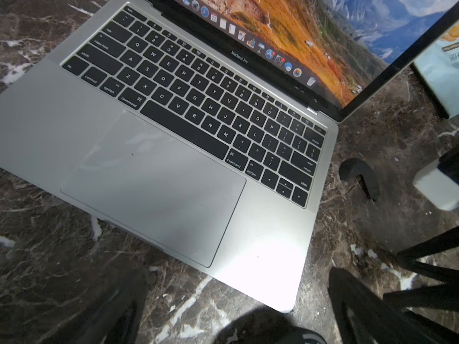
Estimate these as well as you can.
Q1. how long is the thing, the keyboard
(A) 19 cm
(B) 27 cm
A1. (B)

